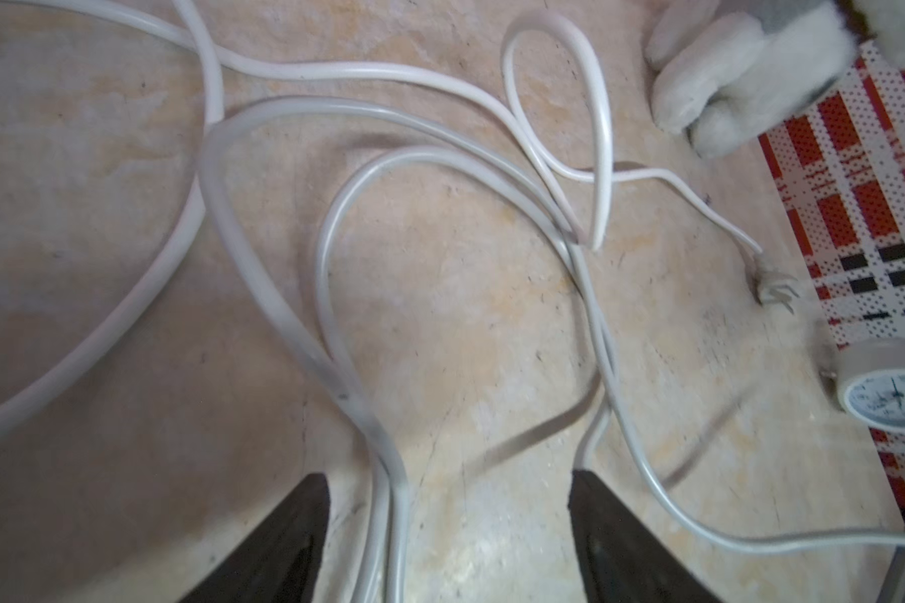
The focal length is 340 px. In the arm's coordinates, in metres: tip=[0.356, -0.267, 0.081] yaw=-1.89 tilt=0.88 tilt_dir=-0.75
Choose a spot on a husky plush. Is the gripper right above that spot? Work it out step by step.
Husky plush: pixel (749, 59)
Going straight down, the gripper lands at: (382, 462)
Gap right in the image ≈ 0.281 m
Gap up in the image ≈ 0.291 m
Image right, in the arm's axes = (cos(yaw), sin(yaw)) = (cos(-1.89), sin(-1.89)) = (-0.314, -0.949)
Image up, in the arm's axes = (-sin(yaw), cos(yaw)) = (0.949, -0.314)
Move = gap right · image right + gap up · image up = 0.281 · (-0.314, -0.949) + 0.291 · (0.949, -0.314) = (0.188, -0.358) m
Goal = tip + move = (0.356, -0.267) + (0.188, -0.358) = (0.544, -0.625) m
Distance to move = √(0.188² + (-0.358)²) = 0.404 m
Lined up (within 0.02 m)? 0.404 ≥ 0.02, so no
